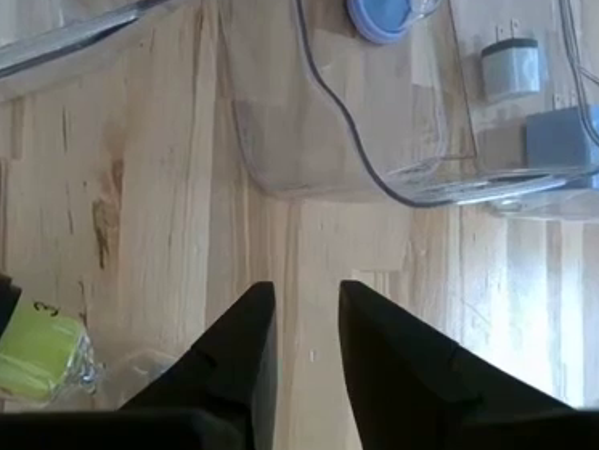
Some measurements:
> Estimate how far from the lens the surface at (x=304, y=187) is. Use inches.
11.4
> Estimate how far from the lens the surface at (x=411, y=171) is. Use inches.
13.1
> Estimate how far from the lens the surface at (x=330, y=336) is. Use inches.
11.6
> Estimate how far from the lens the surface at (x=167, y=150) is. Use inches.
9.8
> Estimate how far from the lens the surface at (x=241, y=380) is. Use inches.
2.6
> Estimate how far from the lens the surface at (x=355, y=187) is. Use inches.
12.1
